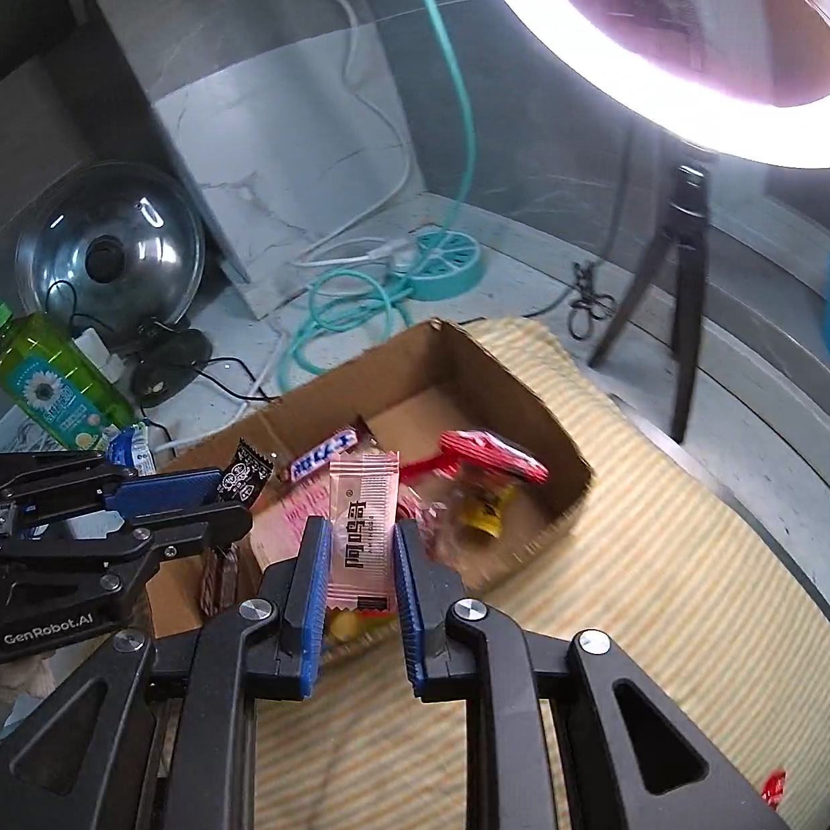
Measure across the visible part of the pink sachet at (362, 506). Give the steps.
True size ≈ 4.8 cm
Edge pixels: (359, 608), (364, 450)
Apparent size = √((364 − 359)² + (608 − 450)²) = 158 px
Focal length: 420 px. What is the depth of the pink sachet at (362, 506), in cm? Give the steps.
Depth = focal length × true size ÷ apparent size = 420 × 4.8 ÷ 158 = 12.8 cm
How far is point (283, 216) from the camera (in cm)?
47.0
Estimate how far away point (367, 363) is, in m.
0.287
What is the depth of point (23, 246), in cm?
42.5
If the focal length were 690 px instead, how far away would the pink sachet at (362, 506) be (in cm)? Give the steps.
Depth = focal length × true size ÷ apparent size = 690 × 4.8 ÷ 158 = 21.0 cm
